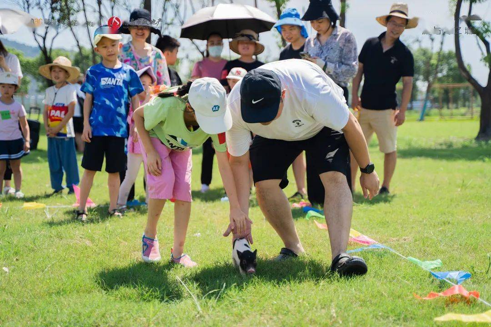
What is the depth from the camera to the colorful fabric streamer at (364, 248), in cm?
383.0
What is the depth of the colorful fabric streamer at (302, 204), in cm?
582.8
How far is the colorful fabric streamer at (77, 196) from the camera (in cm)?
602.3
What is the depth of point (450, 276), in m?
3.12
